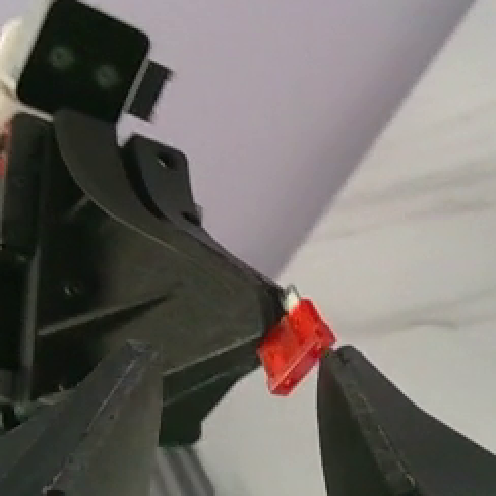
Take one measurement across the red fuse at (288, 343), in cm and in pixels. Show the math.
True size ~ 1.7 cm
Opposite edges: (265, 369), (317, 312)
Apparent size = sqrt((317 - 265)**2 + (369 - 312)**2) = 77 px
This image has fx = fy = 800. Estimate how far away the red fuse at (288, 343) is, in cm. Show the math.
Distance from the camera = focal length * true size / apparent size = 800 * 1.7 / 77 = 17.7 cm
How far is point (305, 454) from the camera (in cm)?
57.7
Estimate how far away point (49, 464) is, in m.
0.086
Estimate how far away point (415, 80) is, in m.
0.788
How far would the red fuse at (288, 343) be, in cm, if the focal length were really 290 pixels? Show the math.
Distance from the camera = focal length * true size / apparent size = 290 * 1.7 / 77 = 6.4 cm
